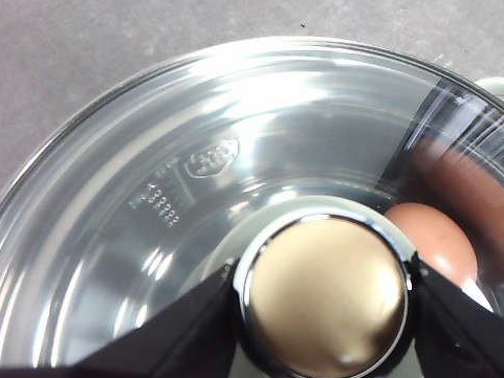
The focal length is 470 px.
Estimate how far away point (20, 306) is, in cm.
17.1
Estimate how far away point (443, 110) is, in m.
0.212
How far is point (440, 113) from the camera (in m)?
0.213
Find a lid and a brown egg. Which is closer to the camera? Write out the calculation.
Lid: pixel (112, 222), depth ≈ 19.5 cm
Brown egg: pixel (443, 245), depth ≈ 23.1 cm
Compare the depths: 19.5 < 23.1
Closer: lid
